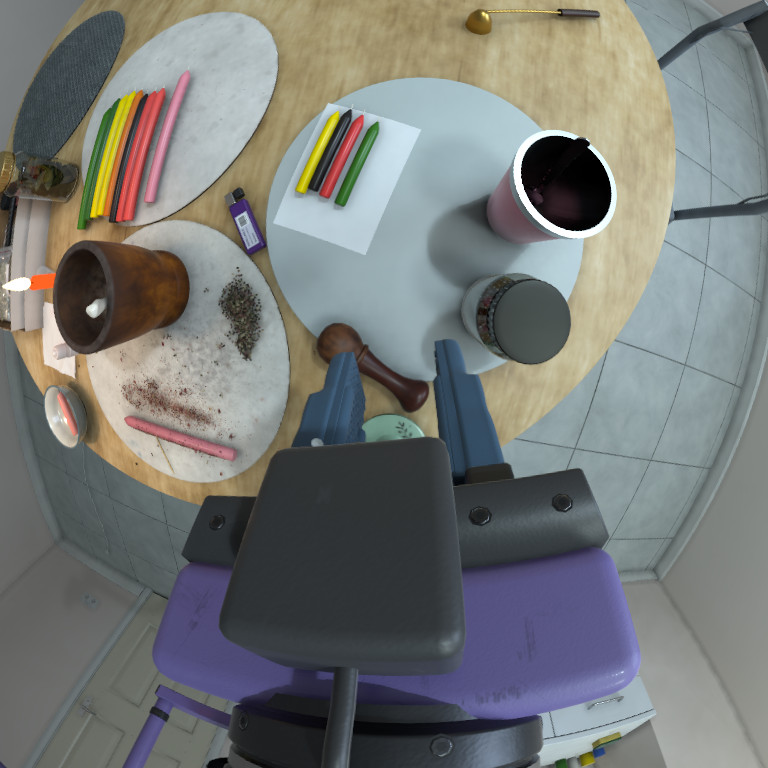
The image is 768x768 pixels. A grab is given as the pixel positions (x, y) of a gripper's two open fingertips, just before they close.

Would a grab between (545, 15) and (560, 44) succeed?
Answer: No

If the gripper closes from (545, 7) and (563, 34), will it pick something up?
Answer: No

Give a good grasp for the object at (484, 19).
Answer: [[465, 13], [499, 29]]

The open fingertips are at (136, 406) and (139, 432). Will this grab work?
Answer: No

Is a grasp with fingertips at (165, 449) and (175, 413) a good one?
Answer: Yes

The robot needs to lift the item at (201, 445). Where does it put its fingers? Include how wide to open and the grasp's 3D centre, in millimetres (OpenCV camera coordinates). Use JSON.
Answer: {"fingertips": [[180, 420], [184, 451]], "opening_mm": 47, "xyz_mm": [-266, 69, 398]}

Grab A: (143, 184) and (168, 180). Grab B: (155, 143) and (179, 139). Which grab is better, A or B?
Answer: B

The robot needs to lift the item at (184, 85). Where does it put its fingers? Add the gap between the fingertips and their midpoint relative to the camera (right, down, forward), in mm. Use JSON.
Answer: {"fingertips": [[157, 136], [181, 133]], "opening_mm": 44, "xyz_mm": [-265, -308, 288]}

